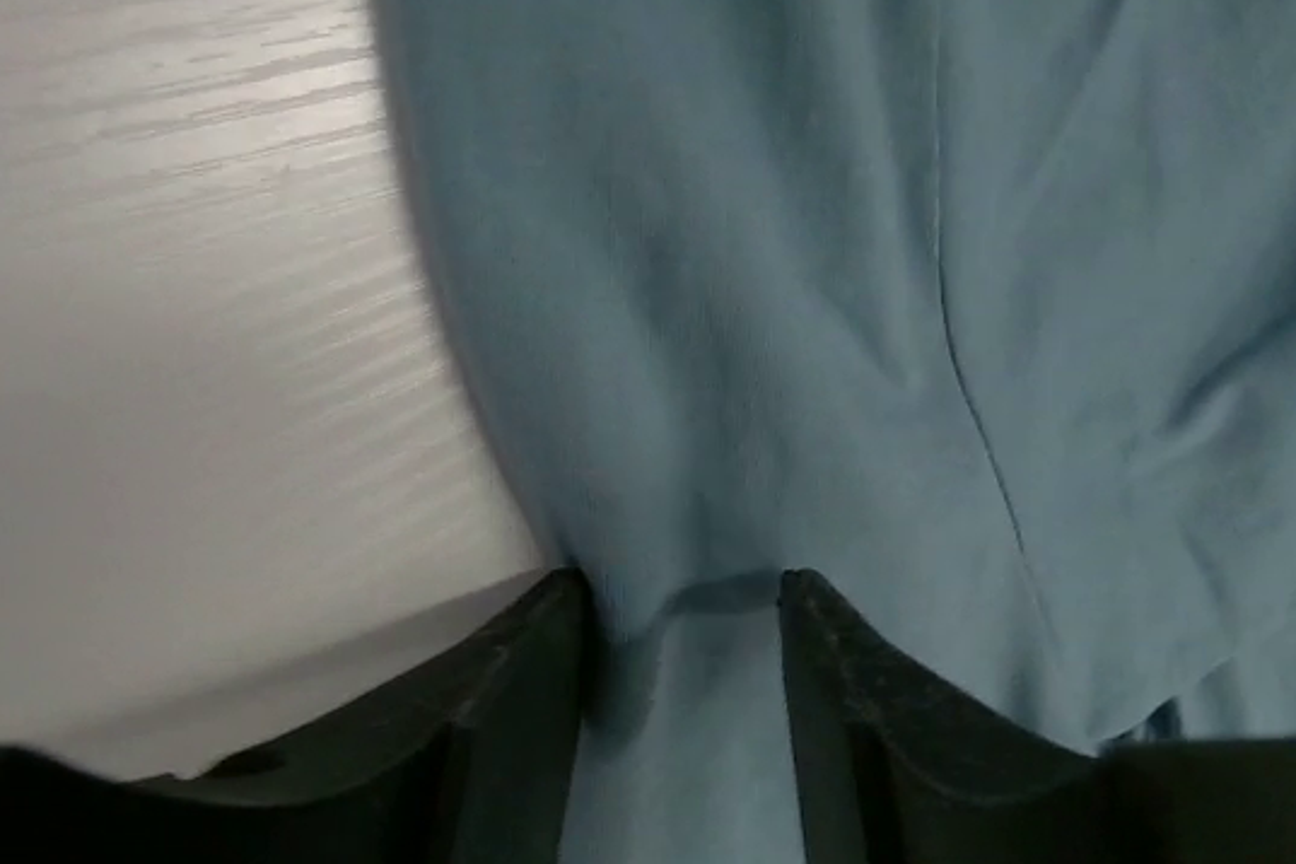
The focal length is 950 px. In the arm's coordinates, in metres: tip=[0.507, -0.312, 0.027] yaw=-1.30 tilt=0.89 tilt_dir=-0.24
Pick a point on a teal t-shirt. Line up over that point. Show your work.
Teal t-shirt: at (898, 252)
Where the gripper would land: (674, 584)
Error right in the image: about 0.040 m
Error up in the image: about 0.052 m
Image right, in the arm's axes = (cos(yaw), sin(yaw)) = (cos(-1.30), sin(-1.30)) = (0.267, -0.964)
Image up, in the arm's axes = (-sin(yaw), cos(yaw)) = (0.964, 0.267)
Move = error right * image right + error up * image up = 0.040 * (0.267, -0.964) + 0.052 * (0.964, 0.267) = (0.061, -0.025) m
Goal = tip + move = (0.507, -0.312) + (0.061, -0.025) = (0.568, -0.337) m
Length of the move = sqrt(0.061^2 + (-0.025)^2) = 0.066 m
Lined up before moving (within 0.02 m)? 0.066 >= 0.02, so no
